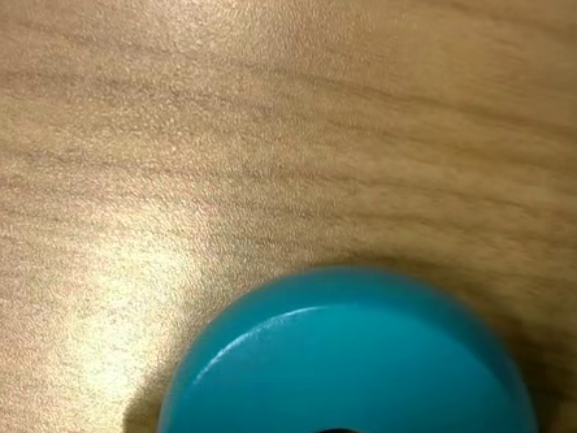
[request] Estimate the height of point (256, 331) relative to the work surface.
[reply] Its height is 0.020m.
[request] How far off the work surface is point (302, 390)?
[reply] Its height is 0.020m.
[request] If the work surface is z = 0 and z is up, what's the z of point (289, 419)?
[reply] It's 0.020m up.
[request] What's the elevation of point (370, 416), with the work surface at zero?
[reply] It's 0.020m up.
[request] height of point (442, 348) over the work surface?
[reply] Its height is 0.020m.
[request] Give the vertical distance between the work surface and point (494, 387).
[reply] It's 0.019m up.
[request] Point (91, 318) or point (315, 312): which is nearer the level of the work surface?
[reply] It's point (91, 318).
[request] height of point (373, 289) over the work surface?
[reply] Its height is 0.017m.
